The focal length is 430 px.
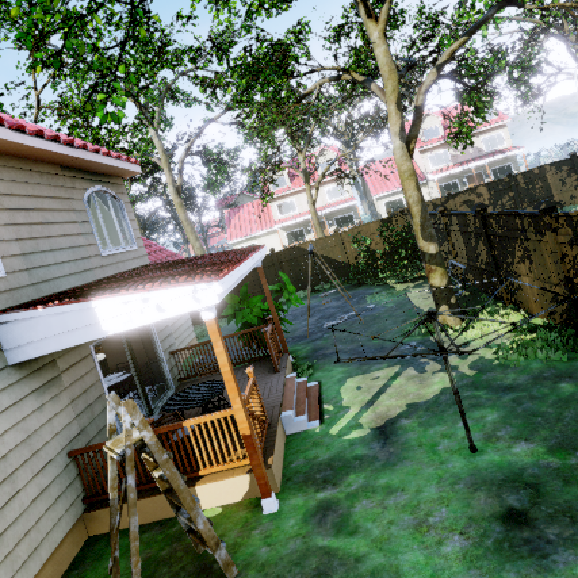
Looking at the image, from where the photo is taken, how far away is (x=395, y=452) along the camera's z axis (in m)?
6.58

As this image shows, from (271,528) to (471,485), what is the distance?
2475 mm

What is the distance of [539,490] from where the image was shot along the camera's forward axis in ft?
17.0

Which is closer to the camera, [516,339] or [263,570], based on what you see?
[263,570]

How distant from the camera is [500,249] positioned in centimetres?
1049

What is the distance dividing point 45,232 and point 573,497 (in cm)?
824

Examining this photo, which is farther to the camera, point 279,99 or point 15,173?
point 279,99

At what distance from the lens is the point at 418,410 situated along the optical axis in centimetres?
751

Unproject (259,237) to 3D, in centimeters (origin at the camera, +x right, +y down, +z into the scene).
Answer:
(-314, -546, 4371)

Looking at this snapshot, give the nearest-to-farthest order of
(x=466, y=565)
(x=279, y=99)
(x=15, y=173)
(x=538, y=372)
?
1. (x=466, y=565)
2. (x=15, y=173)
3. (x=538, y=372)
4. (x=279, y=99)

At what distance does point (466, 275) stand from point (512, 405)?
7447 millimetres

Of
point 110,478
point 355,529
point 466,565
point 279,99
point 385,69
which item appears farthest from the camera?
point 279,99

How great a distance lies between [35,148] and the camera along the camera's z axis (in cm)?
690

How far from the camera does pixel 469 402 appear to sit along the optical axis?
7.31 metres

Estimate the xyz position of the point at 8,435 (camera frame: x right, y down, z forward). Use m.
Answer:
(-3.65, 1.86, 5.63)

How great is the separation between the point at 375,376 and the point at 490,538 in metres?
4.59

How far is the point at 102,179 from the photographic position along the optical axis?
1003 centimetres

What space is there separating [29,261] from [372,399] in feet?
21.1

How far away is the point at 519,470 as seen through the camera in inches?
219

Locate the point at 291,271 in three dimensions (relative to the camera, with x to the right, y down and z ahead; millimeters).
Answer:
(71, -946, 20490)

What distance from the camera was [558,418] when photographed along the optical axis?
6276mm

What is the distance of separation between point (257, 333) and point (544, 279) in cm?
667

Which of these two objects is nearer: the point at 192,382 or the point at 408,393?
the point at 408,393
